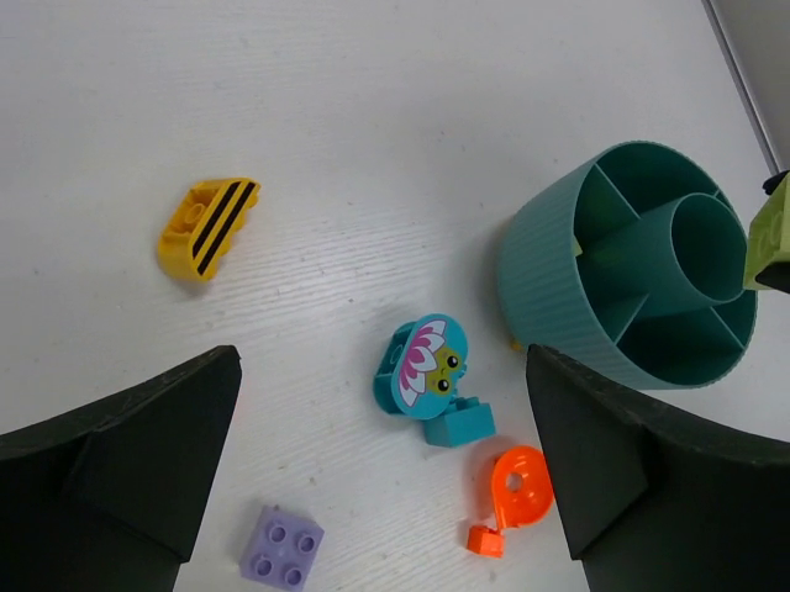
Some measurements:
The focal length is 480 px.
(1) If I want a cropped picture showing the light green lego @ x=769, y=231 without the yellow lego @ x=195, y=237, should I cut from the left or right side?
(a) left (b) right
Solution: (a)
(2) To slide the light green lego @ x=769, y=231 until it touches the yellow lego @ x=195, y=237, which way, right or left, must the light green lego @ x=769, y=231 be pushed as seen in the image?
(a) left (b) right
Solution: (a)
